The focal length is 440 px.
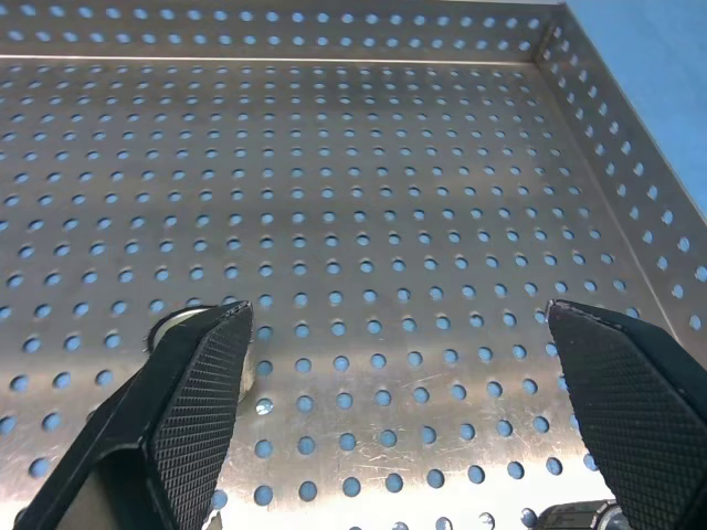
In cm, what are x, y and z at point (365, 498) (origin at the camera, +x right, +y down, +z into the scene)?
(0.6, 8.9, 16.6)

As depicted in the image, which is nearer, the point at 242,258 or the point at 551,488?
the point at 551,488

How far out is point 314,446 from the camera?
175 mm

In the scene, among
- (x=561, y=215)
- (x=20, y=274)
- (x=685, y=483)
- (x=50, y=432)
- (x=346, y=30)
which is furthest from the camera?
(x=346, y=30)

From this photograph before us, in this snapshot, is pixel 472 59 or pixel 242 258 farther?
pixel 472 59

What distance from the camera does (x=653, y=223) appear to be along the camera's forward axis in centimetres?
22.9

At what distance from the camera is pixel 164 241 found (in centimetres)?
22.2

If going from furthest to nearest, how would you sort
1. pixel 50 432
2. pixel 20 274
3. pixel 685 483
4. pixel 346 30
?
pixel 346 30 > pixel 20 274 > pixel 50 432 > pixel 685 483

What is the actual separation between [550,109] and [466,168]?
0.282ft

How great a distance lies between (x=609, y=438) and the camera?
7.9 centimetres

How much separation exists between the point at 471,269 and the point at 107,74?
26.7 centimetres

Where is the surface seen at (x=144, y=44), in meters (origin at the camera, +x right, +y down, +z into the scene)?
(-0.139, -0.150, 0.296)

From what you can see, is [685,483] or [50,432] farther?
[50,432]

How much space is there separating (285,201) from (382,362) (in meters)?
0.104

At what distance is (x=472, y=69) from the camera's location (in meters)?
0.327

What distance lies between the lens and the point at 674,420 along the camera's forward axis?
0.207 ft

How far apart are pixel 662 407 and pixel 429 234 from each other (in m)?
0.177

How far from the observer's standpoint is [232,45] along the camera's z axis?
0.303m

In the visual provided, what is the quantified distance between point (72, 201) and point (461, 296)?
20.9cm

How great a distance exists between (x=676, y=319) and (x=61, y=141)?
13.62 inches

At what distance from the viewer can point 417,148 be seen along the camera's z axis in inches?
10.84

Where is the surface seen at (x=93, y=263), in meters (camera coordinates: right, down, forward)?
(-0.124, 0.000, 0.211)

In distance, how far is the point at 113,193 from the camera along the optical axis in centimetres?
23.7
